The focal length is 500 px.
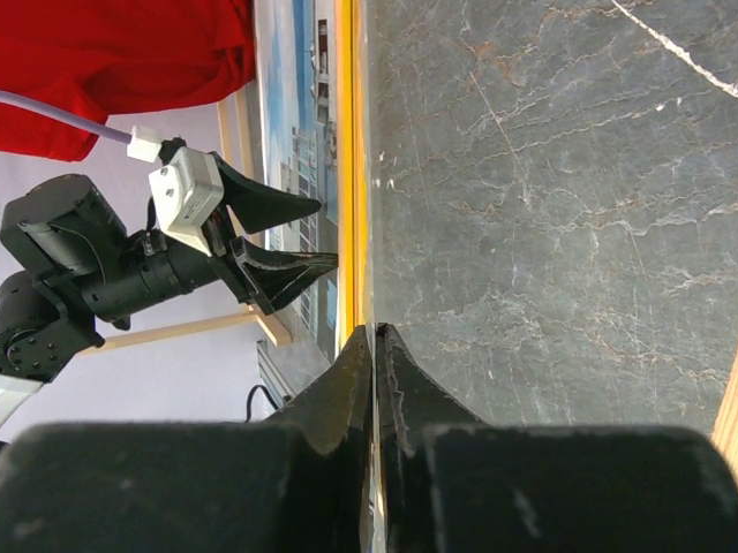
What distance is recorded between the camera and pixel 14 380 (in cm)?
40.8

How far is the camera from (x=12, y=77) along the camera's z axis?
54.6 cm

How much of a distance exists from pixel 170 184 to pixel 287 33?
27.5 centimetres

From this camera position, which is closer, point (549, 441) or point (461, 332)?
point (549, 441)

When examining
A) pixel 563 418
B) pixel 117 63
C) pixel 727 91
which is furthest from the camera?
pixel 117 63

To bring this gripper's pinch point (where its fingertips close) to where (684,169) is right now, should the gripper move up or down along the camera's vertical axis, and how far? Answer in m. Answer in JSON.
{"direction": "up", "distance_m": 0.054}

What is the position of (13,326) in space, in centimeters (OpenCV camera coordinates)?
(-27.2, 3.9, 38.5)

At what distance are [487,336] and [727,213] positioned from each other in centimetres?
14.9

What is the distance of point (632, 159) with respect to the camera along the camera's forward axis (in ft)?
0.615

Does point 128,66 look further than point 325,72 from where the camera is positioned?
Yes

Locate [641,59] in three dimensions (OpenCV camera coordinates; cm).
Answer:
(9.9, -7.9, 17.8)

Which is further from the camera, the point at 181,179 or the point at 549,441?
the point at 181,179

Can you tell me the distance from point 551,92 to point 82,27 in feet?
2.004

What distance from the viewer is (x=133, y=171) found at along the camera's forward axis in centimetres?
80.9

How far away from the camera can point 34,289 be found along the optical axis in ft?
1.285

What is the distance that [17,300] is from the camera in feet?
1.302

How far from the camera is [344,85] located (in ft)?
1.267

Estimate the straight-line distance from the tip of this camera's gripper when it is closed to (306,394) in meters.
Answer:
0.059

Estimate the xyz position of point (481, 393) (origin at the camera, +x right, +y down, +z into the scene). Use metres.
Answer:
(0.069, 0.071, 0.302)

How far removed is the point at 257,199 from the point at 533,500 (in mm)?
439

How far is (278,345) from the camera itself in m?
0.716

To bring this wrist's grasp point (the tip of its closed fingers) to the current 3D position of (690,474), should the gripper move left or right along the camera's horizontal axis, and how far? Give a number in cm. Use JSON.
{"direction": "right", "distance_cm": 1.9}

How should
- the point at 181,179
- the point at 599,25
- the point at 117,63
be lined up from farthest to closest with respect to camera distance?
the point at 117,63 > the point at 181,179 > the point at 599,25

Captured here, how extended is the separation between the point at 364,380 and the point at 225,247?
31.2 cm

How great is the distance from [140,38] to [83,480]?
2.356 feet

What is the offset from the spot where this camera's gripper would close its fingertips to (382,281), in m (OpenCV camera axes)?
(0.009, -0.013, 0.259)

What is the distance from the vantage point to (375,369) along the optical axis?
107 millimetres
